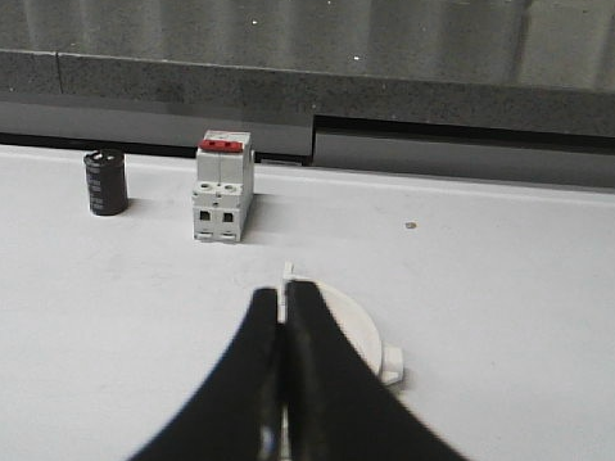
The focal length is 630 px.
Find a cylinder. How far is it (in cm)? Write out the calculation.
Pixel: (103, 163)
Edge pixels: (103, 149), (109, 214)
Size in the image = √((109 - 103)² + (214 - 149)²) = 65 px
Actual size ≈ 5.3 cm
Depth = focal length × actual size / size in the image = 630 × 5.3 / 65 = 51.4 cm
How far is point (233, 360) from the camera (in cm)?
8.7
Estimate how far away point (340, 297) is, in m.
0.40
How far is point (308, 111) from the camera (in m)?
0.57
